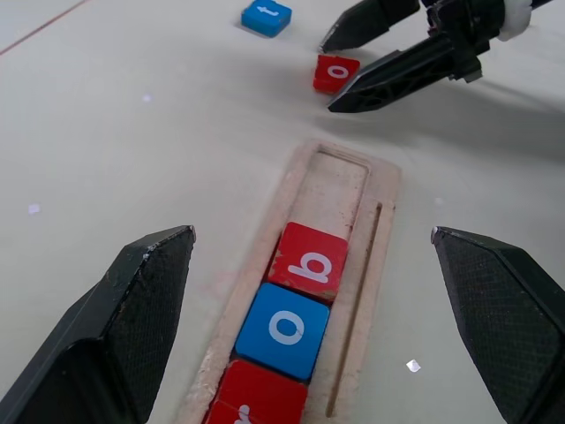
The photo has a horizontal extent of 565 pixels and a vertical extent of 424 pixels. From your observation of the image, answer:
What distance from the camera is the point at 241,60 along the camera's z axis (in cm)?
24.7

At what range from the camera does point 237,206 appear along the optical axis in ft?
0.59

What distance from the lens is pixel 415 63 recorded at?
0.19m

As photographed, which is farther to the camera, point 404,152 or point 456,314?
point 404,152

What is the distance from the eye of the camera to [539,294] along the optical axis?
0.208 feet

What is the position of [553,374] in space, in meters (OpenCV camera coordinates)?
(0.046, 0.027, 0.058)

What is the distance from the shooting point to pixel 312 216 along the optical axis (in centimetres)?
18.2

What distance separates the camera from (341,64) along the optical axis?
0.24 meters

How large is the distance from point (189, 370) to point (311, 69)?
0.693 ft

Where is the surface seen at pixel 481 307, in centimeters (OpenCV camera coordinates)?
(4.6, 2.2, 7.9)

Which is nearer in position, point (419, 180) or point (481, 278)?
point (481, 278)

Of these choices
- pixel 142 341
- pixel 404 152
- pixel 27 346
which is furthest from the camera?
pixel 404 152

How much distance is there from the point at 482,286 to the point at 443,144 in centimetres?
17.0

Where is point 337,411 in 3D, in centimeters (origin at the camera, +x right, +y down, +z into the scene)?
(2.1, 7.5, 13.1)

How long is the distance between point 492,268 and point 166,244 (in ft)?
0.24

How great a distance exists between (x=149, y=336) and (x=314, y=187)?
0.13 meters

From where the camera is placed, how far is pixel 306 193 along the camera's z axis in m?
0.19

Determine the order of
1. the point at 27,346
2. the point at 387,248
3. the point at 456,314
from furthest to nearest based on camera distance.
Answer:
1. the point at 387,248
2. the point at 27,346
3. the point at 456,314

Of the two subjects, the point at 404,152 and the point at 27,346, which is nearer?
the point at 27,346

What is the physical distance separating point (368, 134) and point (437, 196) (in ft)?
0.19

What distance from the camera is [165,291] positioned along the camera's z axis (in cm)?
8.0

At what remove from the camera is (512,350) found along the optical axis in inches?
2.69

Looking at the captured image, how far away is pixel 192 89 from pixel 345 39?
0.402ft
